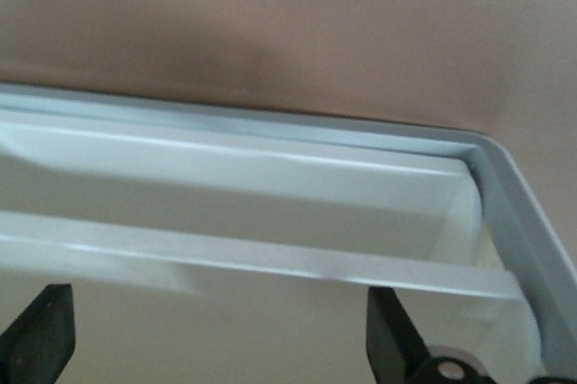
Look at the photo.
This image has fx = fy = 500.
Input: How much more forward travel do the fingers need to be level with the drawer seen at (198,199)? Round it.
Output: 8 cm along the approach axis.
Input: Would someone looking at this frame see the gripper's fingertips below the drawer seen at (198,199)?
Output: Yes.
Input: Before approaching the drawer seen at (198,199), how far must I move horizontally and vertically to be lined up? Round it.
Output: The move is 2 cm left and 2 cm up.
